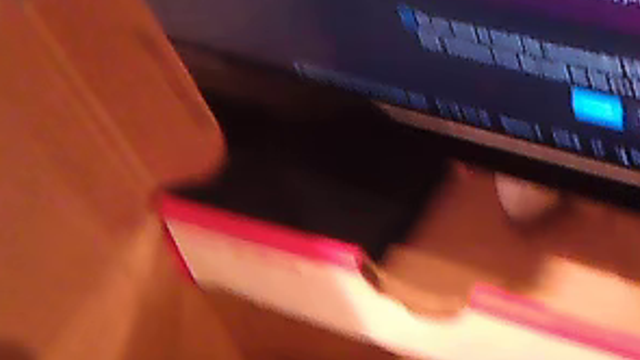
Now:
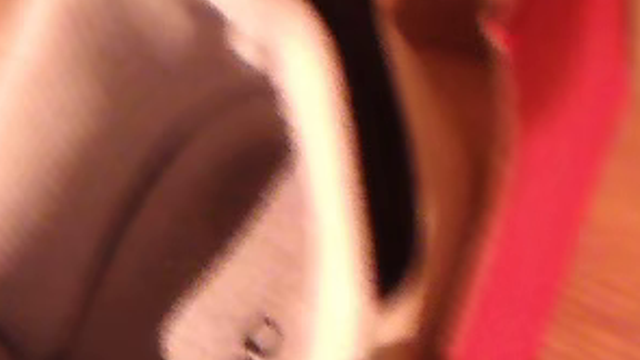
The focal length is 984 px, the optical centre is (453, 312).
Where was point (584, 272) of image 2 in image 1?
out of view
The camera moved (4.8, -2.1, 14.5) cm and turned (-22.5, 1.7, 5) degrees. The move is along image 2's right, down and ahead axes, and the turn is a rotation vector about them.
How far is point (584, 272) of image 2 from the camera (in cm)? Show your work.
Same point in image 1: out of view, so can't triangulate
Depth ≈ 21.7 cm
